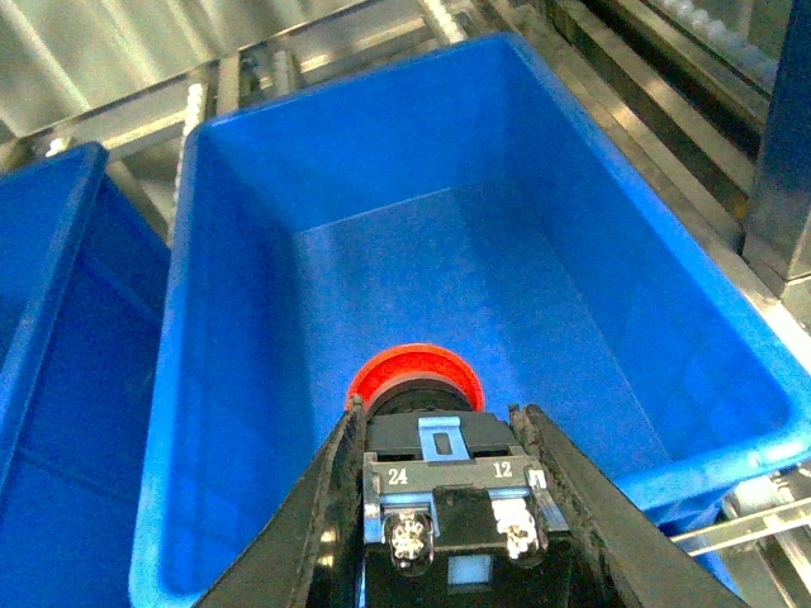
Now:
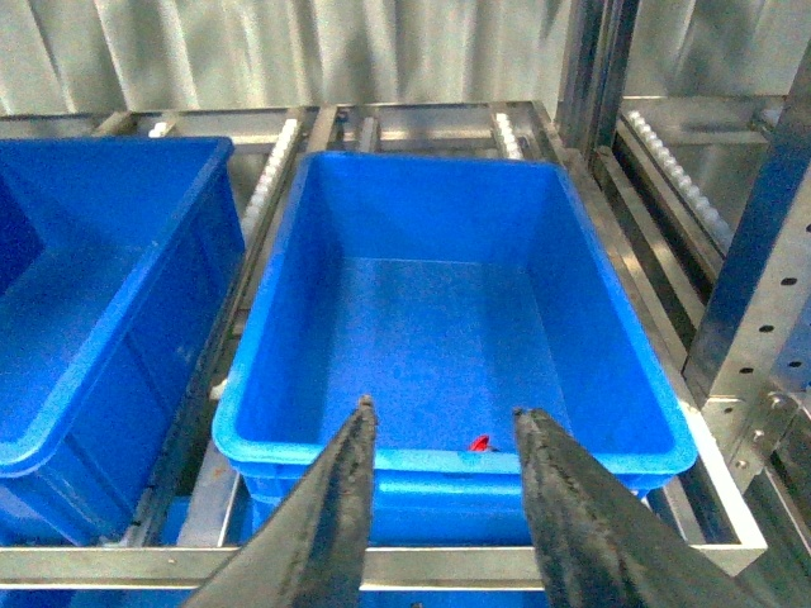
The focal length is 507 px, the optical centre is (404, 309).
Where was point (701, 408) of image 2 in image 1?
[780, 295]
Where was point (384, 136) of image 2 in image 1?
[304, 67]
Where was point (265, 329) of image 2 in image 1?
[184, 398]
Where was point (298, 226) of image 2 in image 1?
[205, 228]
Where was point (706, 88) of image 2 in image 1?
out of view
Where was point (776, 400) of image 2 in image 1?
out of view
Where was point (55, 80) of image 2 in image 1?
out of view
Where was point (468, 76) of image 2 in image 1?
out of view
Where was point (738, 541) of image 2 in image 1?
out of view
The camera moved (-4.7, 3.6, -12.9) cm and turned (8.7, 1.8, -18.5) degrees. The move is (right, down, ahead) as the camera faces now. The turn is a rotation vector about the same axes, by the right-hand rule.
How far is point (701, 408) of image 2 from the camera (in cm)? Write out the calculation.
In image 1: (780, 295)
Lens distortion: small
Corrected for the turn = (780, 295) rotated by (-8.7, -1.8, 18.5) degrees = (738, 489)
Shift in y = 489 - 408 = 81 px
Pixels from centre = 489 - 309 = 180 px
Depth = (focal length * move down - pixels from centre * move ahead) / shift = (507 * 3.6 - 180 * (-12.9)) / 81 = (1825.2 - (-2322)) / 81 = 4147.2 / 81 = 51.2 cm
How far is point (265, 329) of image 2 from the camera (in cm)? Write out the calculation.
In image 1: (184, 398)
Lens distortion: small
Corrected for the turn = (184, 398) rotated by (-8.7, -1.8, 18.5) degrees = (128, 399)
Shift in x = 128 - 265 = -137 px
Pixels from centre = 128 - 404 = -276 px
Depth = (focal length * move right - pixels from centre * move ahead) / shift = (507 * (-4.7) - (-276) * (-12.9)) / (-137) = (-2382.9 - 3560.4) / (-137) = -5943.3 / (-137) = 43.4 cm
